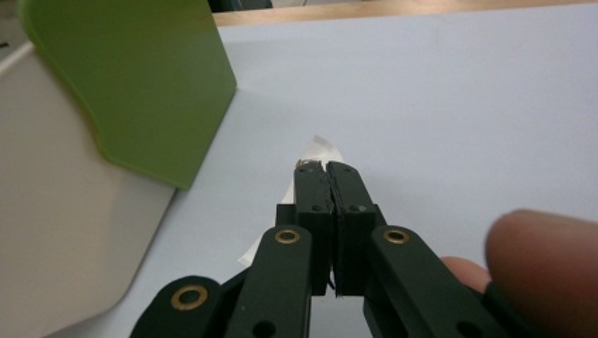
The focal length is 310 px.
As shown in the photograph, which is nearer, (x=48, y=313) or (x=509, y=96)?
(x=48, y=313)

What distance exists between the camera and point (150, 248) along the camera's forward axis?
0.602 feet

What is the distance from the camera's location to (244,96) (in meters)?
0.270

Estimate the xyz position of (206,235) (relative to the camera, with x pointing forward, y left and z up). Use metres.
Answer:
(0.183, 0.055, -0.040)

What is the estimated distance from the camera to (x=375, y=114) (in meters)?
0.226

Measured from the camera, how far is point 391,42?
287mm

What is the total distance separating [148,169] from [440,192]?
164mm

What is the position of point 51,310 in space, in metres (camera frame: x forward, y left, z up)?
(0.127, 0.103, -0.059)

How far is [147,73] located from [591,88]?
0.284 m

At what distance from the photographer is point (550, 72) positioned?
22.4 centimetres

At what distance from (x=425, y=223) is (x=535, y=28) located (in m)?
0.226

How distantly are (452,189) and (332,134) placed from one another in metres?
0.086

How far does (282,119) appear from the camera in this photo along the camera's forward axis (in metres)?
0.241

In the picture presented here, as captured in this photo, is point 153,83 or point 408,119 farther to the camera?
point 408,119

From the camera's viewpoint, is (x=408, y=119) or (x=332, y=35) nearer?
(x=408, y=119)

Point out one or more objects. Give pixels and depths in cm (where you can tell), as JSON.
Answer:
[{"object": "packet", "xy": [322, 151]}, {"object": "green lid", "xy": [133, 78], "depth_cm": 15.5}]

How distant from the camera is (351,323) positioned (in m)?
0.139

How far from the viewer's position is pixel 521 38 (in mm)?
258
